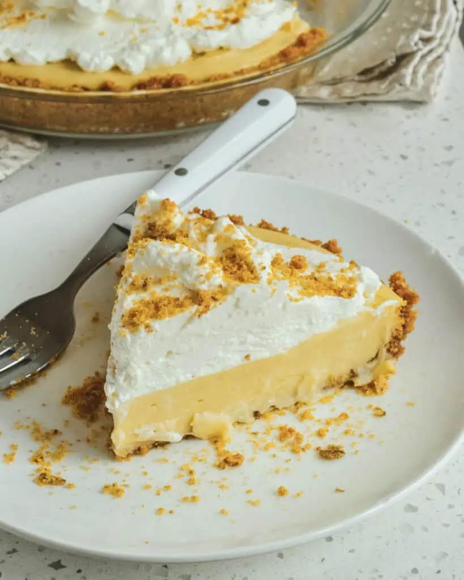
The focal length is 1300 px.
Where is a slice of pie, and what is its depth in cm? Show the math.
Location: (239, 326)
Edge pixels: (112, 342), (416, 300)
Span in pixels = sqrt((416 - 112)^2 + (342 - 300)^2) = 307 px
Real span ≈ 10.4 cm
Depth = focal length * real span / span in pixels = 1300 * 10.4 / 307 = 44.0 cm
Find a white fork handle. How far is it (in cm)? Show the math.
Location: (229, 145)
Edge pixels: (161, 196), (291, 96)
Span in pixels = sqrt((291 - 161)^2 + (196 - 96)^2) = 164 px
Real span ≈ 6.6 cm
Depth = focal length * real span / span in pixels = 1300 * 6.6 / 164 = 52.3 cm
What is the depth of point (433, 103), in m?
0.63
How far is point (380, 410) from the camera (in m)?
0.43
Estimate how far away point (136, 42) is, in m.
0.57
